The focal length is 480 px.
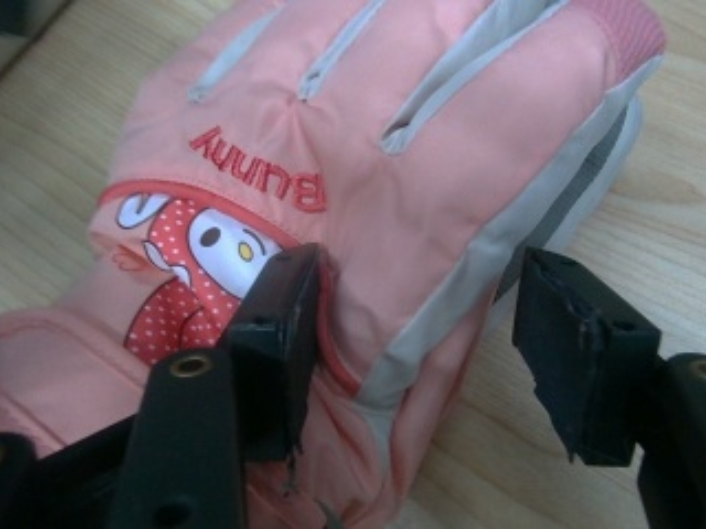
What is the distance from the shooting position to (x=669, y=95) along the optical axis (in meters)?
0.163

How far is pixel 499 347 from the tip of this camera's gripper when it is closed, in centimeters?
5.0

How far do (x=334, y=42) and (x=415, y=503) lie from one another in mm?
121

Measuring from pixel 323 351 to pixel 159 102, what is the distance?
0.202ft

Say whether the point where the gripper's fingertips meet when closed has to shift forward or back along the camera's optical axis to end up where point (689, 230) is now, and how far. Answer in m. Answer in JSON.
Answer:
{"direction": "forward", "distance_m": 0.036}

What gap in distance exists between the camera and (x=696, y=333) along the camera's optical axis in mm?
138

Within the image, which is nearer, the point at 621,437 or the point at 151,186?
the point at 621,437

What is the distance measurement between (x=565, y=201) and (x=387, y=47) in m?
0.059

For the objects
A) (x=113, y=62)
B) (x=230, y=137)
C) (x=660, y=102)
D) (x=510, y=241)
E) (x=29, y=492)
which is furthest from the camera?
(x=113, y=62)

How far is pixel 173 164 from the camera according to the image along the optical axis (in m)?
0.105

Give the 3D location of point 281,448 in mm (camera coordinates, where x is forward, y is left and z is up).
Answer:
(70, 10, -27)

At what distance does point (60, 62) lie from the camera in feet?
0.691

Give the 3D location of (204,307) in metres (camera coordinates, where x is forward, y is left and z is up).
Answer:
(0.085, 0.026, -0.008)

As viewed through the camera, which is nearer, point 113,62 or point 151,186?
point 151,186

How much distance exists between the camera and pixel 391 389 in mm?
82

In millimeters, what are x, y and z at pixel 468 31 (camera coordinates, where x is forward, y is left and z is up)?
(81, -20, 40)

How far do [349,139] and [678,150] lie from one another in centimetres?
13.3

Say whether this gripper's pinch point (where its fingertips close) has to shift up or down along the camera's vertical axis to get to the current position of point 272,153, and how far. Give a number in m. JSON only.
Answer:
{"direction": "up", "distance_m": 0.030}

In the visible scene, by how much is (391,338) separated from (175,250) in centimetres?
4.2

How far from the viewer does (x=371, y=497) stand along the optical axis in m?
0.082

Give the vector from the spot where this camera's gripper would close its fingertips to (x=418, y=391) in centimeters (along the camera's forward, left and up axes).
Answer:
(-2.4, 0.1, -1.7)

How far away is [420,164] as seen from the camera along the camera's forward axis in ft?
0.270

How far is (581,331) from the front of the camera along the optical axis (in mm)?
72

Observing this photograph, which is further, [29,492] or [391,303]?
[391,303]

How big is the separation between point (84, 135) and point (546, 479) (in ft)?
0.680

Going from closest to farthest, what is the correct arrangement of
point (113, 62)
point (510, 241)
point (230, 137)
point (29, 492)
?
point (29, 492), point (510, 241), point (230, 137), point (113, 62)

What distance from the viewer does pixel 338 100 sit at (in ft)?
0.320
